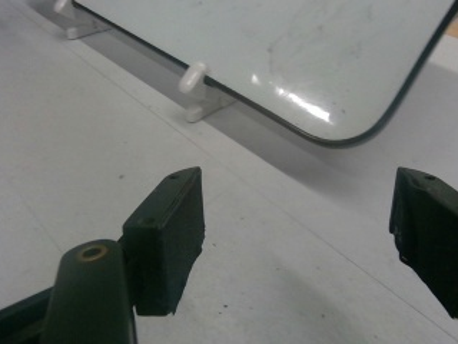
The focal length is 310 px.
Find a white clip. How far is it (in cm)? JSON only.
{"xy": [211, 99], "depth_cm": 21.4}
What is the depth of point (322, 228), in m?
0.166
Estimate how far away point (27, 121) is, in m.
0.209
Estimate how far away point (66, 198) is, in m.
0.170
